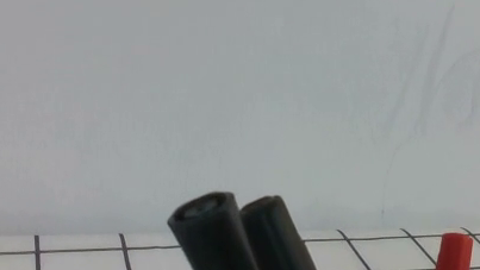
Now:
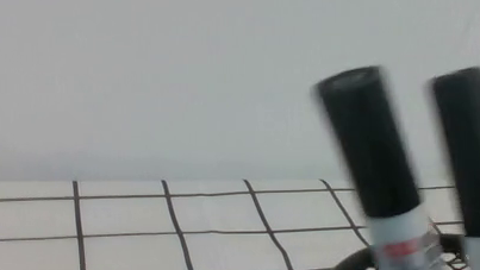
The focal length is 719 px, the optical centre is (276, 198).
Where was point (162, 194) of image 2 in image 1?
[119, 247]
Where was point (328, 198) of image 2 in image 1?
hidden
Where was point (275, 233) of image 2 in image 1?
out of view
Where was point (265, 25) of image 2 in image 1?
[215, 92]
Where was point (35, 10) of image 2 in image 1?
[0, 80]
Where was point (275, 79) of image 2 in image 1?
[226, 140]
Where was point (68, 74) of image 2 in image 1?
[31, 137]
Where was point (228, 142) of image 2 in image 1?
[182, 197]
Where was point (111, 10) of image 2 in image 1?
[72, 79]
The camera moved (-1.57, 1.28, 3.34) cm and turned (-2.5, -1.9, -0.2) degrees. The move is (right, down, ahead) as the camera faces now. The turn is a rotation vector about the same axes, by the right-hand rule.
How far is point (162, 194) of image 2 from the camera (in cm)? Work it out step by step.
In image 1: (119, 247)
Lens distortion: small
Corrected for the turn = (119, 247) rotated by (2.5, 1.9, 0.2) degrees = (144, 215)
Parallax in y = 215 - 194 = 21 px
Pixels from centre = 215 - 198 = 17 px
Depth = (focal length · move down - pixels from centre · move ahead) / parallax = (719 · 1.28 - 17 · 3.34) / 21 = (920.32 - 56.78) / 21 = 863.54 / 21 = 41.1 cm
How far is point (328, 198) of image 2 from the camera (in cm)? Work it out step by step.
In image 1: hidden, so can't triangulate
Depth by eye ≈ 43.8 cm
